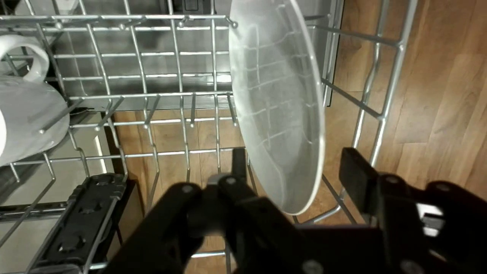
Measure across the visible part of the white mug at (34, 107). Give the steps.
Actual size: about 10.9 cm
Endpoints: (34, 39), (34, 154)
Size in the image = 154 - 39 = 115 px
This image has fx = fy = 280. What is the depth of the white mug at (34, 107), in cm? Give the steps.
Depth = focal length * actual size / size in the image = 280 * 10.9 / 115 = 26.5 cm
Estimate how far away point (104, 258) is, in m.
0.270
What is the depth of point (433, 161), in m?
1.152
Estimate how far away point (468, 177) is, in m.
1.208
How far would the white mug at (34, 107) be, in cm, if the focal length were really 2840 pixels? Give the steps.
Depth = focal length * actual size / size in the image = 2840 * 10.9 / 115 = 269.2 cm
